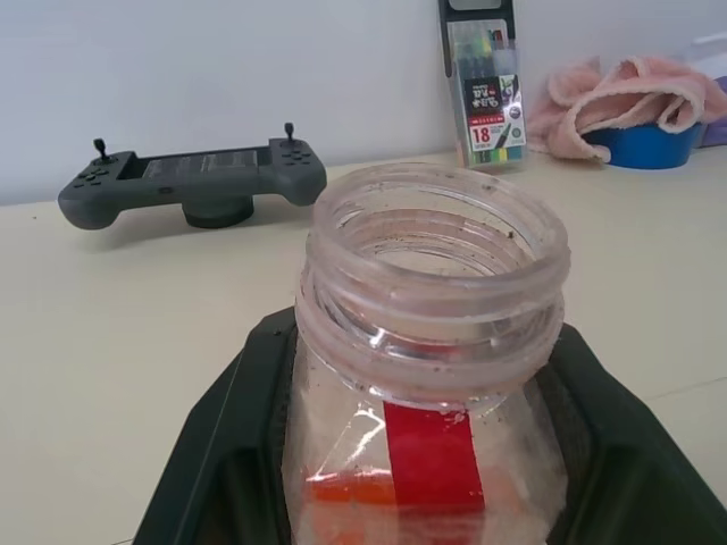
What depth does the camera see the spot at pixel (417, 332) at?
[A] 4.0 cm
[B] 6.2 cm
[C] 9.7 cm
[B]
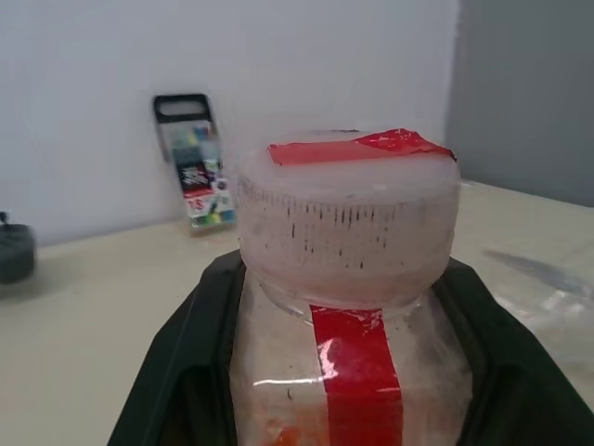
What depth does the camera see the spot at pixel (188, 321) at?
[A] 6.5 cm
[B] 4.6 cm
[A]
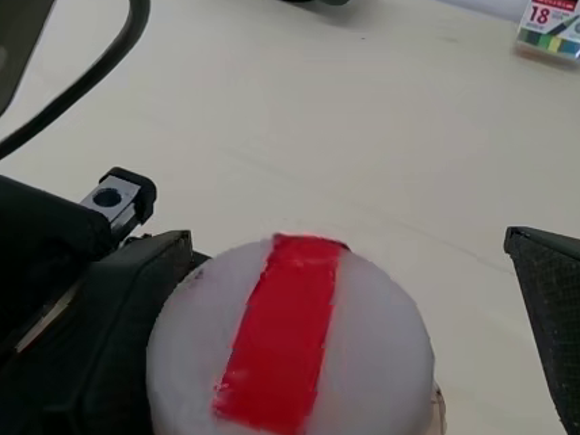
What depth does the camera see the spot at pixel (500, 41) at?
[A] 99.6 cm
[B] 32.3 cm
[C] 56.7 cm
[C]
